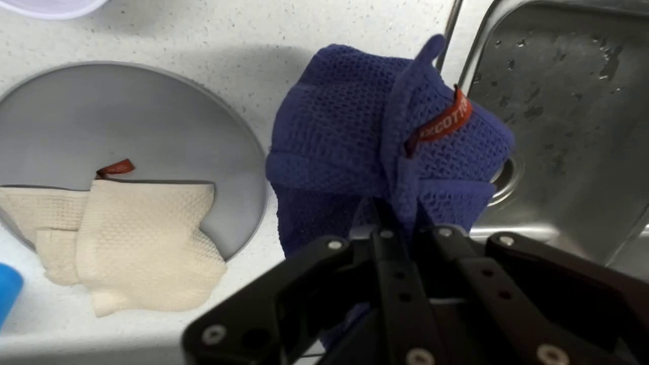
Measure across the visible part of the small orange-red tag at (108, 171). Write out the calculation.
Real span ≈ 3.8 cm
Endpoints: (95, 177), (132, 163)
Span in the image = √((132 − 95)² + (177 − 163)²) = 40 px
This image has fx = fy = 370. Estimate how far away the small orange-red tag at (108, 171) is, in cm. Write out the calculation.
Distance from the camera = focal length × real span ÷ span in the image = 370 × 3.8 ÷ 40 = 35.1 cm
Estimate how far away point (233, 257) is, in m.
0.445
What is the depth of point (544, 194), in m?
0.681
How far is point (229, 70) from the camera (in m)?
0.343
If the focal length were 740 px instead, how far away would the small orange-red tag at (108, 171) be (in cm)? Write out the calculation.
Distance from the camera = focal length × real span ÷ span in the image = 740 × 3.8 ÷ 40 = 70.3 cm
